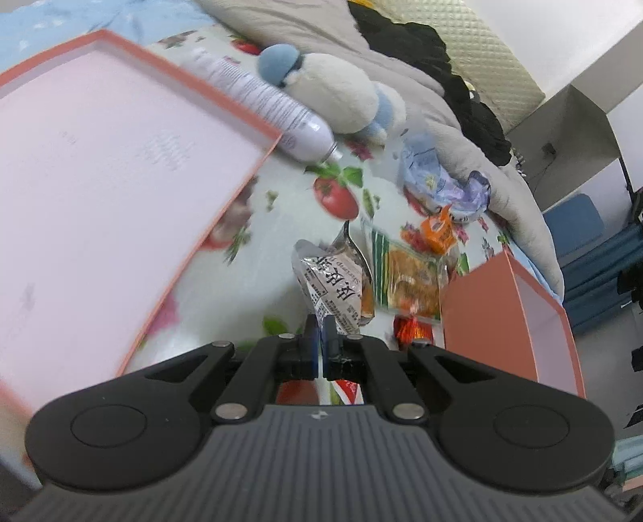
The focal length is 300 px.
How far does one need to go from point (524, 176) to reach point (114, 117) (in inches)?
92.73

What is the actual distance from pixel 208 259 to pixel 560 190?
2.176 m

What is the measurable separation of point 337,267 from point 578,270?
2635 millimetres

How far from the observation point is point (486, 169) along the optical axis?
0.658m

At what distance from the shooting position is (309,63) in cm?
33.2

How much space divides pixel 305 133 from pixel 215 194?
0.427ft

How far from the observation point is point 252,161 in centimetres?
31.2

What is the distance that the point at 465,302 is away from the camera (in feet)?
1.179

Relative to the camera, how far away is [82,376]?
133 mm

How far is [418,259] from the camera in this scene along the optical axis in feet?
1.291

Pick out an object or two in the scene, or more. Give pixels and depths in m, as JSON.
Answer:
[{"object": "pink box", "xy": [510, 321], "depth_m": 0.286}, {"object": "plush toy", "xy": [334, 90], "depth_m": 0.336}, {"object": "pink tray", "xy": [101, 169], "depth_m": 0.203}, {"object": "white spray bottle", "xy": [277, 113], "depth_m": 0.313}, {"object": "grey blanket", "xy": [523, 201], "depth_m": 0.746}, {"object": "newsprint-patterned snack packet", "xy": [336, 287], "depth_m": 0.154}]

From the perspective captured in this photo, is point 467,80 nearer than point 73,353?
No

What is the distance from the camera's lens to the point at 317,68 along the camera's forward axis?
1.084 ft

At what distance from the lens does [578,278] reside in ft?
5.754

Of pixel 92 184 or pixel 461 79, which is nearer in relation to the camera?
pixel 92 184

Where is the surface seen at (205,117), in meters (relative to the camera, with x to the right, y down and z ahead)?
(-0.133, -0.156, 0.303)

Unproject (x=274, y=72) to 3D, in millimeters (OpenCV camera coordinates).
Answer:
(-61, -233, 336)

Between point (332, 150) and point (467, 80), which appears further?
point (467, 80)
